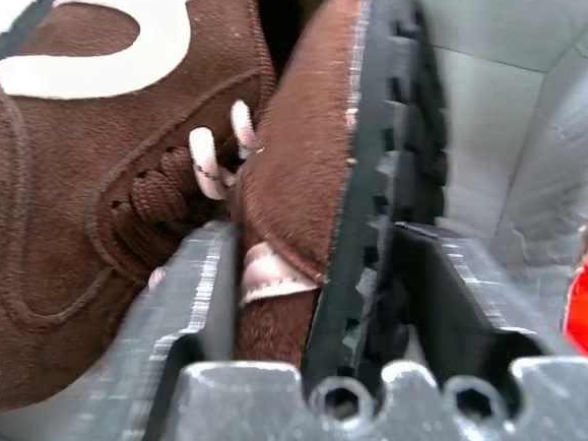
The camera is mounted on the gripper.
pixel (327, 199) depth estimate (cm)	7.6
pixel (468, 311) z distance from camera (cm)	6.5
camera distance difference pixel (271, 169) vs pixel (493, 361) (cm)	2.8
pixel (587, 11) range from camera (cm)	11.8
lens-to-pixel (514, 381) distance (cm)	5.4
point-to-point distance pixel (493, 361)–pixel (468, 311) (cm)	0.8
